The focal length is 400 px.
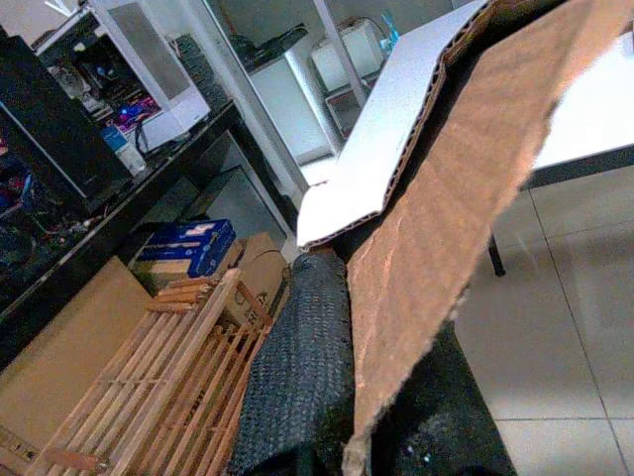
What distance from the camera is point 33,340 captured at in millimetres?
828

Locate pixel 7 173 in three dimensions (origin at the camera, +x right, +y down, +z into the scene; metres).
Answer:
(-0.801, -0.158, 1.033)

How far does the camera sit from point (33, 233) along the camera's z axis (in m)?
1.019

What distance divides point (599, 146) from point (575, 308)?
86.0 cm

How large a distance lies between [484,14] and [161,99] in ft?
4.447

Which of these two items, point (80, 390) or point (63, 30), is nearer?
point (80, 390)

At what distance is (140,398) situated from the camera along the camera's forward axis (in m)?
0.760

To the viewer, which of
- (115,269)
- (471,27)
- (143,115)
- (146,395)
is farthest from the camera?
(143,115)

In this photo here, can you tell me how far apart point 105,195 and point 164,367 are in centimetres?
48.5

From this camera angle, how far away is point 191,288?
93.9cm

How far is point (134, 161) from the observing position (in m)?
1.223

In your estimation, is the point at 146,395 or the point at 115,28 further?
the point at 115,28

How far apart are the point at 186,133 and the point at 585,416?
1314 mm

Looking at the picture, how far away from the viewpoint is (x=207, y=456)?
811mm

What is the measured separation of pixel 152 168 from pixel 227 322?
516mm

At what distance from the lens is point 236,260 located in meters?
1.302

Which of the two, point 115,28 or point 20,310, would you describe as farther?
point 115,28

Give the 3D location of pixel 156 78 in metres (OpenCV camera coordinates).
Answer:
(-0.500, -0.481, 1.238)

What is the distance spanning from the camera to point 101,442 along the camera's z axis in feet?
2.338

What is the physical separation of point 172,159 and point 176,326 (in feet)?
1.824

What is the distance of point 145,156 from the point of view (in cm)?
134.3

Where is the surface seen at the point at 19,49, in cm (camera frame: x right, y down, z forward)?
(-67.3, -41.7, 90.4)

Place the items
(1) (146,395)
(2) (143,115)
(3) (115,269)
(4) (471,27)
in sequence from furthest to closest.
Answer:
(2) (143,115) > (3) (115,269) > (1) (146,395) > (4) (471,27)
